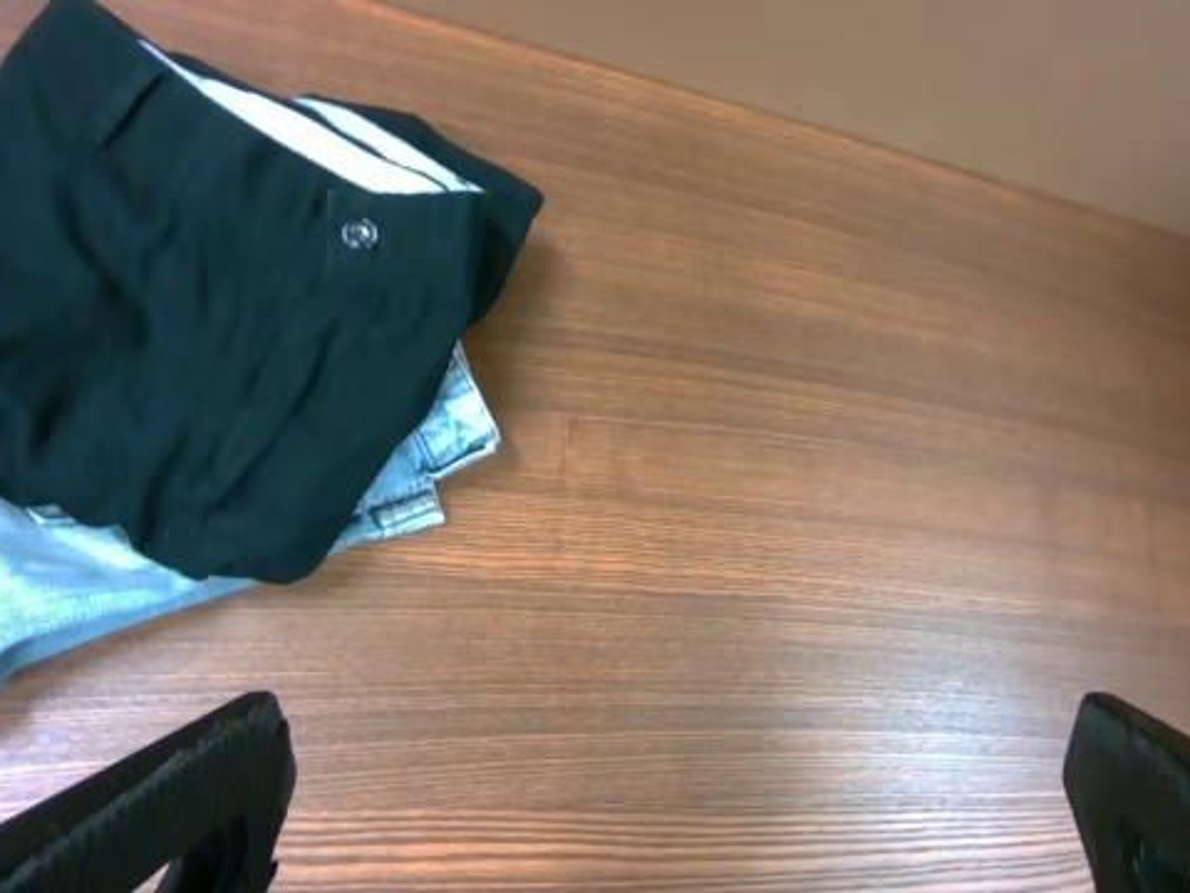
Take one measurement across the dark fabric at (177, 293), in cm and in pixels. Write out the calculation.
Actual size ~ 19.0 cm
Opposite edges: (96, 523), (239, 119)
Size in the image = sqrt((239 - 96)**2 + (523 - 119)**2) = 429 px
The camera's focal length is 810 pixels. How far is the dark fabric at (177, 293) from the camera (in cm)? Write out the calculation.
Depth = focal length * actual size / size in the image = 810 * 19.0 / 429 = 35.9 cm
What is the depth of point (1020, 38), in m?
0.56
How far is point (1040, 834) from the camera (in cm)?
51.8
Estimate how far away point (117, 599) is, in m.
0.34
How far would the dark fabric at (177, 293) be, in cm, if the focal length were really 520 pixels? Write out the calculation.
Depth = focal length * actual size / size in the image = 520 * 19.0 / 429 = 23.0 cm
